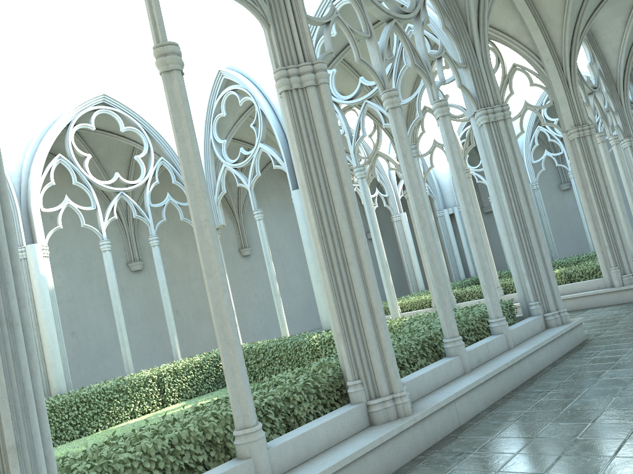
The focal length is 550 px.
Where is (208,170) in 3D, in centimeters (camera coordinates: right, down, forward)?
(-285, -176, 1451)

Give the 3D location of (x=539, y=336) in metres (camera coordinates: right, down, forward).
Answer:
(3.31, 1.48, 8.15)

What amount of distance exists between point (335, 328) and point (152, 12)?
134 inches

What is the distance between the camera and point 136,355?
56.2 ft

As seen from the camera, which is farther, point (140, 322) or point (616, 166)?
point (616, 166)

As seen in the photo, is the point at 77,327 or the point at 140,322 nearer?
the point at 77,327

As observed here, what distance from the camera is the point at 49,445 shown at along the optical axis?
130 inches

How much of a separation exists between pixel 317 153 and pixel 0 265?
322 centimetres

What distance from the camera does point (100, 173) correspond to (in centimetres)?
1675

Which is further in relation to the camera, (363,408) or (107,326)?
(107,326)

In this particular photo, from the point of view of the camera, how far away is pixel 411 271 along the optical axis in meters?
21.3

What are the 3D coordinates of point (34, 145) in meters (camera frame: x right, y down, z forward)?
(-6.35, -2.05, 12.33)

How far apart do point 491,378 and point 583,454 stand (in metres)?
2.18

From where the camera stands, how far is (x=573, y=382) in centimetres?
649

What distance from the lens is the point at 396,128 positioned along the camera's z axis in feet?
23.1

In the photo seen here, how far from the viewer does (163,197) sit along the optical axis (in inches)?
755

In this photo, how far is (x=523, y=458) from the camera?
4525 millimetres

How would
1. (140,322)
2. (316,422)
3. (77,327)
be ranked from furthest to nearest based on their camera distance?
(140,322)
(77,327)
(316,422)

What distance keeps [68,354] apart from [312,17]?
42.8 ft

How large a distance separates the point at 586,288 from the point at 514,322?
505 centimetres

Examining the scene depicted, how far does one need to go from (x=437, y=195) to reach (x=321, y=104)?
753 inches

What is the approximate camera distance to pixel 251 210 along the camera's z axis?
863 inches

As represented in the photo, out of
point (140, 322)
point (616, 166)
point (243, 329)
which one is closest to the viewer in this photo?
point (140, 322)
